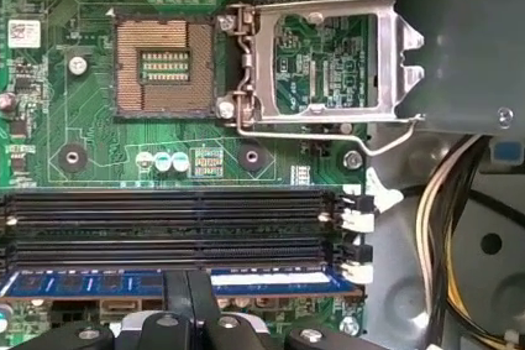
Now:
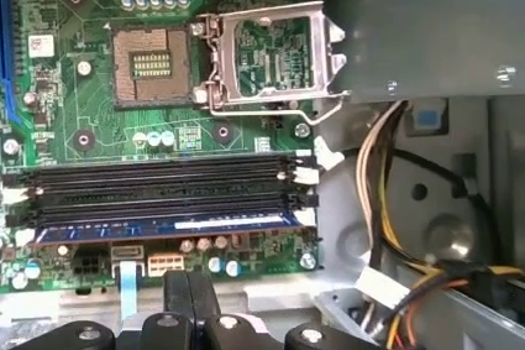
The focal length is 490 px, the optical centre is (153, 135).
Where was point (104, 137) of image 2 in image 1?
[99, 156]
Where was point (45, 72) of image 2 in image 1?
[27, 67]
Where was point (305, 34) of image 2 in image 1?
[363, 37]
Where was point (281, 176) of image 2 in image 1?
[323, 217]
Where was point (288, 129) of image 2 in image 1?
[335, 157]
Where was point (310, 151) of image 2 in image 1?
[361, 187]
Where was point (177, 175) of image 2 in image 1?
[190, 209]
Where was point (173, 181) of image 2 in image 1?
[185, 217]
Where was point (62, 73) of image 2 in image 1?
[49, 70]
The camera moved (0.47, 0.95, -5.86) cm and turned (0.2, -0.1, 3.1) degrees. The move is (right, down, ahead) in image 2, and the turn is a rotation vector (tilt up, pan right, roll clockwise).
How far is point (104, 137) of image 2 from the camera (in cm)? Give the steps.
Match in image 1: (99, 156)
Lens distortion: small
With the camera's turn undone = (99, 156) rotated by (-0.2, 0.1, -3.1) degrees = (101, 161)
Parallax in y = 161 - 137 = 24 px
Pixels from centre = 161 - 135 = 26 px
Depth = (focal length · move down - pixels from centre · move ahead) / parallax = (490 · 0.95 - 26 · (-5.86)) / 24 = (465.5 - (-152.36)) / 24 = 617.86 / 24 = 25.7 cm
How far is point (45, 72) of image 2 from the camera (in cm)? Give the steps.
Match in image 1: (27, 67)
Lens distortion: small
With the camera's turn undone = (27, 67) rotated by (-0.2, 0.1, -3.1) degrees = (25, 76)
Parallax in x = 25 - 45 = -20 px
Pixels from centre = 25 - 153 = -128 px
Depth = (focal length · move right - pixels from centre · move ahead) / parallax = (490 · 0.47 - (-128) · (-5.86)) / (-20) = (230.3 - 750.08) / (-20) = -519.78 / (-20) = 26.0 cm
